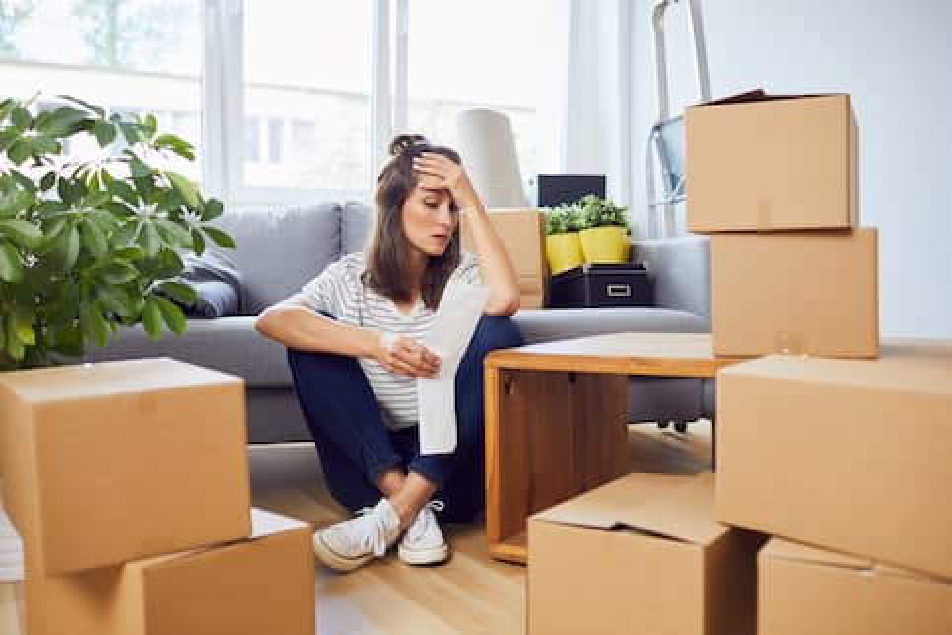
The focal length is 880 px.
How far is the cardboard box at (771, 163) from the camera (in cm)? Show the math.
Edges: (684, 163), (859, 163)
Real size ≈ 26.4 cm
Size in pixels = 859 - 684 = 175 px
Depth = focal length · real size / size in pixels = 880 · 26.4 / 175 = 132.8 cm
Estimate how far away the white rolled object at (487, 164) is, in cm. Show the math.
Edges: (479, 108), (496, 208)
Real size ≈ 36.4 cm
Size in pixels = √((496 - 479)² + (208 - 108)²) = 101 px
Depth = focal length · real size / size in pixels = 880 · 36.4 / 101 = 317.1 cm
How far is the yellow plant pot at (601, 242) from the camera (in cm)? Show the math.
Edges: (581, 245), (630, 245)
Real size ≈ 14.8 cm
Size in pixels = 630 - 581 = 49 px
Depth = focal length · real size / size in pixels = 880 · 14.8 / 49 = 265.8 cm
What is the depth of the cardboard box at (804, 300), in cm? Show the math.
Edges: (711, 292), (878, 292)
Real size ≈ 25.7 cm
Size in pixels = 878 - 711 = 167 px
Depth = focal length · real size / size in pixels = 880 · 25.7 / 167 = 135.4 cm
